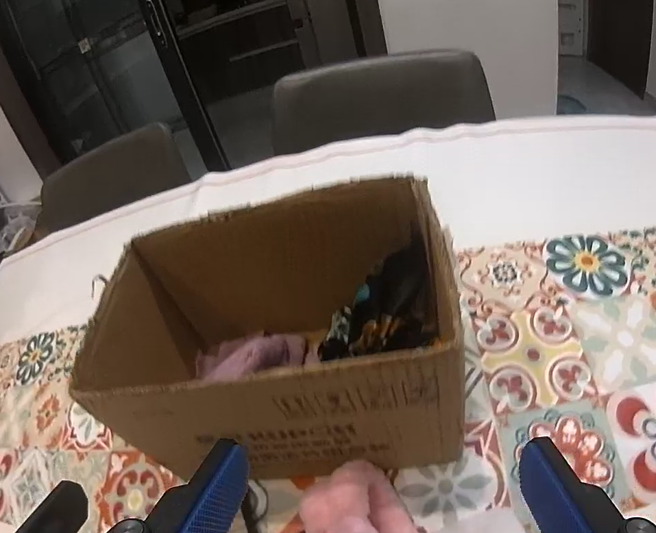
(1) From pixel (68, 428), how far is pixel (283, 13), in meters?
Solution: 3.354 m
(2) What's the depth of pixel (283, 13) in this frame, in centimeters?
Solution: 293.1 cm
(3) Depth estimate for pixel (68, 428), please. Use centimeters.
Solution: 40.3 cm
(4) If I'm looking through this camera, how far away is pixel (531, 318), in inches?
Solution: 13.8 in
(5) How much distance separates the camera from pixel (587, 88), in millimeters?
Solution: 2377 mm
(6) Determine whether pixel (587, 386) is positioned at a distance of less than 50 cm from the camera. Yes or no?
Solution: yes
